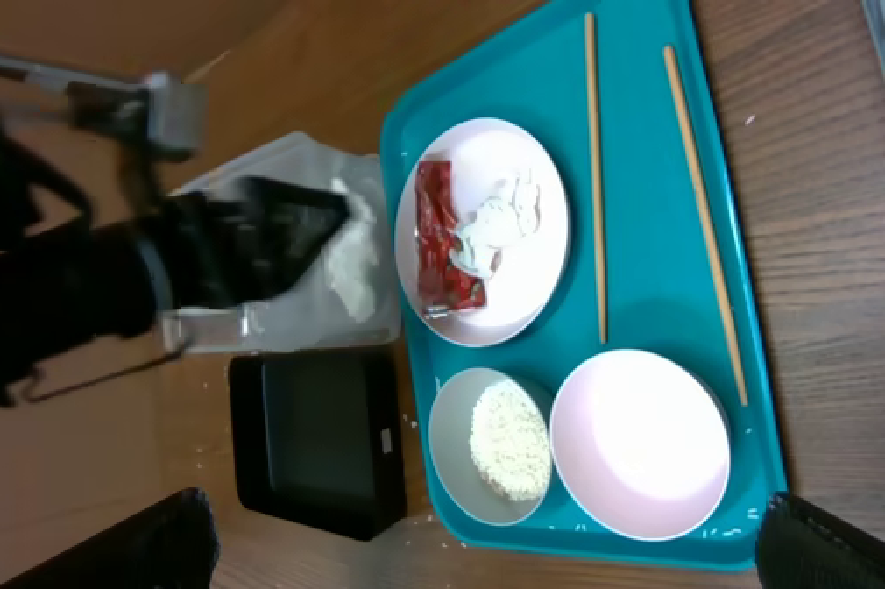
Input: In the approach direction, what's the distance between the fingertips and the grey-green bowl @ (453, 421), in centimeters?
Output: About 33.3 cm
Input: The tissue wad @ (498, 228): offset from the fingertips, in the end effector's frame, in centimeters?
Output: Right: 0.9 cm; down: 6.1 cm; forward: 38.7 cm
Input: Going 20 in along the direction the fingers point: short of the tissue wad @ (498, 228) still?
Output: No
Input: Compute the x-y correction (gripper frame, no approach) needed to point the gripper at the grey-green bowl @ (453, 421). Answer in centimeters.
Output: Left: 2.9 cm; down: 21.6 cm
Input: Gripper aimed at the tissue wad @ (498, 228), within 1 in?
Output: No
